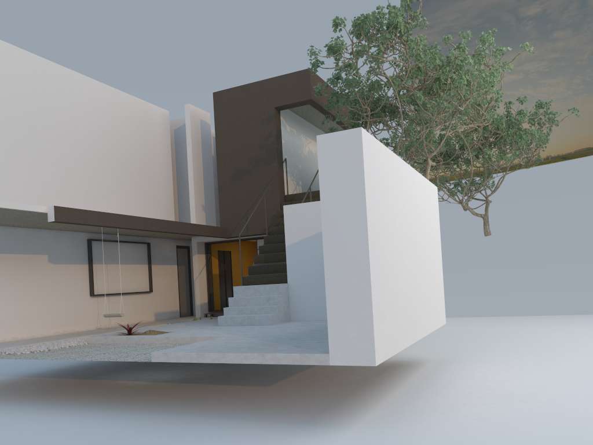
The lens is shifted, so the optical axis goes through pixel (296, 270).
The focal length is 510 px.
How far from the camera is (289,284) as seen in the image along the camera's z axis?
9.89 metres

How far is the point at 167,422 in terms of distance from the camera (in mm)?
5822

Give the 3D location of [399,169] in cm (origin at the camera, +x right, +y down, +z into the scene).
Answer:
(130, -127, 642)

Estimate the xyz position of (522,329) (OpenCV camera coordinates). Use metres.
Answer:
(5.63, 1.46, 12.72)

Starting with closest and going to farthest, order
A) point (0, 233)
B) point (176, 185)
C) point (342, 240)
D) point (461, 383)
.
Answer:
point (342, 240) < point (461, 383) < point (0, 233) < point (176, 185)

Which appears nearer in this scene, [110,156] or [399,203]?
[399,203]

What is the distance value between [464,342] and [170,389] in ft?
20.9

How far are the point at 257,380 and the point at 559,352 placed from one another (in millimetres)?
5333

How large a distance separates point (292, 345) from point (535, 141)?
11.5 m

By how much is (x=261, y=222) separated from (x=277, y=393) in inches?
248

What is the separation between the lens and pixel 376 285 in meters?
5.17

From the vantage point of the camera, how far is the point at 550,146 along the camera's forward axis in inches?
779

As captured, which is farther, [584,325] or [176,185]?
[176,185]

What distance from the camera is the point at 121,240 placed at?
40.7ft

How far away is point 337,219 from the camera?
17.0 feet

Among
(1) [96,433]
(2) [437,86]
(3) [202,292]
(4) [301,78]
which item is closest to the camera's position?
(1) [96,433]

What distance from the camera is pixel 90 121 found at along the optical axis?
1175 cm

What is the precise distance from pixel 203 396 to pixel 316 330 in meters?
1.91

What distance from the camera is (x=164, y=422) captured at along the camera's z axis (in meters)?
5.81

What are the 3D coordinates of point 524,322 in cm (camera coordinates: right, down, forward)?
(640, 144, 1433)

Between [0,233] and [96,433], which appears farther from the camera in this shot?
[0,233]

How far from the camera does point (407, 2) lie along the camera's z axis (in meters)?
8.44

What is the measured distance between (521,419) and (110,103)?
447 inches
